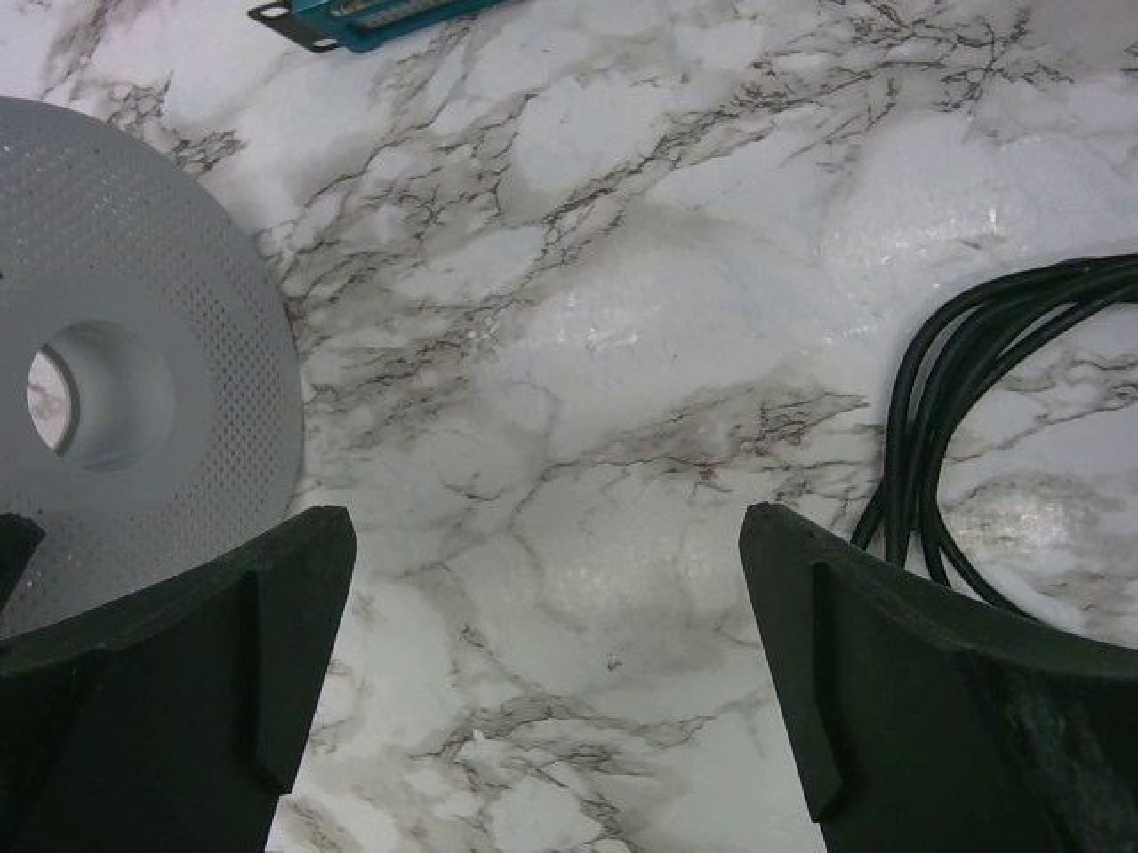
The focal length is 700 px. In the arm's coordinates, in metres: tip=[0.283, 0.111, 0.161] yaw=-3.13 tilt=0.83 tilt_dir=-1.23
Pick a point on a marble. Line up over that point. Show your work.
Marble: at (610, 258)
Going straight down, the gripper lands at: (681, 444)
Error right in the picture ≈ -0.028 m
Error up in the picture ≈ 0.077 m
Picture right, in the arm's axes = (cos(yaw), sin(yaw)) = (cos(-3.13), sin(-3.13)) = (-1.000, -0.012)
Picture up, in the arm's axes = (-sin(yaw), cos(yaw)) = (0.012, -1.000)
Move = error right × picture right + error up × picture up = -0.028 × (-1.000, -0.012) + 0.077 × (0.012, -1.000) = (0.029, -0.077) m
Target = tip + move = (0.283, 0.111) + (0.029, -0.077) = (0.312, 0.034) m
Distance to move = √(0.029² + (-0.077)²) = 0.082 m
Lined up before moving (within 0.02 m)? 0.082 ≥ 0.02, so no
